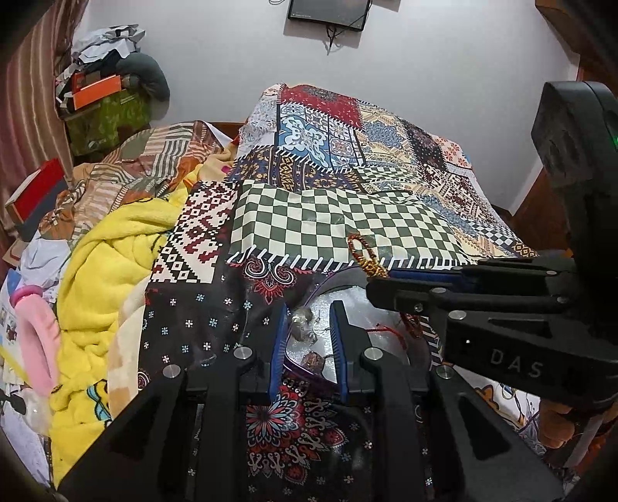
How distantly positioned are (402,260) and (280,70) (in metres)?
1.348

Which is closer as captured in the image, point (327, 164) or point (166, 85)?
point (327, 164)

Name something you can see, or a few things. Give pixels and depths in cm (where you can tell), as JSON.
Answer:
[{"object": "red box", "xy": [34, 192]}, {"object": "yellow blanket", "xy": [108, 270], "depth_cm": 20.4}, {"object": "bracelet", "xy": [363, 254]}, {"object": "round silver tray", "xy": [356, 307], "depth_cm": 16.9}]

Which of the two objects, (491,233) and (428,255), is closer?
(428,255)

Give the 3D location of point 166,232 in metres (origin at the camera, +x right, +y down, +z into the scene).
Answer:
(-0.195, -0.022, 0.280)

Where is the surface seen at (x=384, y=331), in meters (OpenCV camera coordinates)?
(0.053, 0.058, 0.155)

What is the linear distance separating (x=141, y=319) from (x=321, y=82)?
4.647 ft

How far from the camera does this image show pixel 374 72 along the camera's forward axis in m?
1.056

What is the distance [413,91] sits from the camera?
111.9 cm

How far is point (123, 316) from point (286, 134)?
0.422 meters

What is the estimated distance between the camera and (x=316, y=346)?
14.1cm

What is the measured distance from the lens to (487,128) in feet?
3.968

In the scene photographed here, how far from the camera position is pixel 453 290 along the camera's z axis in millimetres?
102

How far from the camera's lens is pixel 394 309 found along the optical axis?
0.408 ft

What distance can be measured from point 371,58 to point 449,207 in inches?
46.26

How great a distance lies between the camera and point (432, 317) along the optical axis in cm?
9.0

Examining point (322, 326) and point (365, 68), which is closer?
point (322, 326)

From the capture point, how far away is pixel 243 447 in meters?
0.045
